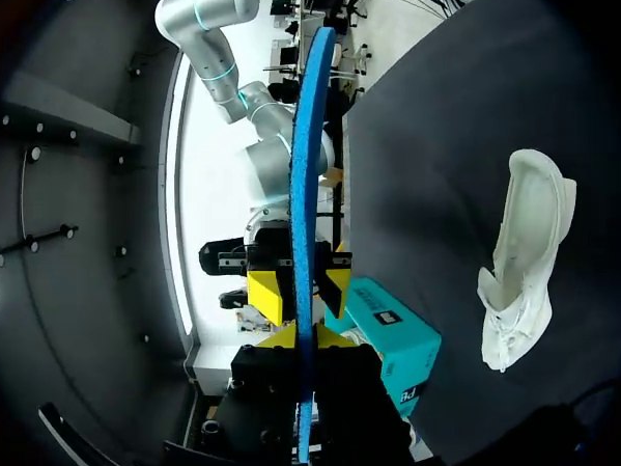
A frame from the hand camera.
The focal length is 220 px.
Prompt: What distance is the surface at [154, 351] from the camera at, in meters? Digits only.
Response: 2.590

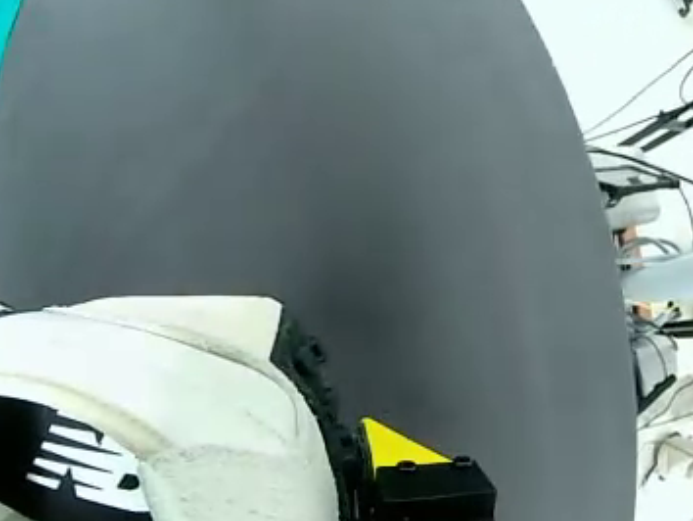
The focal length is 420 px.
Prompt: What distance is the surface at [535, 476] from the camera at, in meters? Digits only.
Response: 0.333

